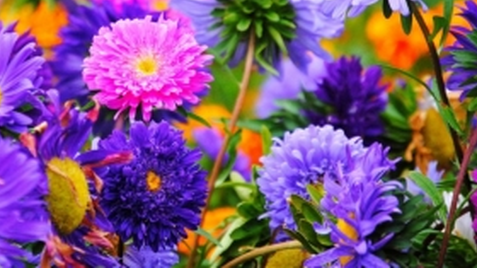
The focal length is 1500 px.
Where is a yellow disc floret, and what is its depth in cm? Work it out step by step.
Pixel: (67, 195)
Opposite edges: (63, 159), (68, 233)
Span in pixels = sqrt((68 - 63)^2 + (233 - 159)^2) = 74 px
Physical span: about 2.3 cm
Distance from the camera = focal length * physical span / span in pixels = 1500 * 2.3 / 74 = 46.6 cm
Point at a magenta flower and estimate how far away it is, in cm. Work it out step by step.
Pixel: (147, 67)
Opposite edges: (84, 65), (205, 67)
Span in pixels = sqrt((205 - 84)^2 + (67 - 65)^2) = 121 px
Physical span: about 4.2 cm
Distance from the camera = focal length * physical span / span in pixels = 1500 * 4.2 / 121 = 52.1 cm
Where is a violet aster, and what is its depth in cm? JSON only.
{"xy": [256, 11], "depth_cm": 58.9}
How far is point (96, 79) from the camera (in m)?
0.515
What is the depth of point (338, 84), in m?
0.624
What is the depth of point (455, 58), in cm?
52.4
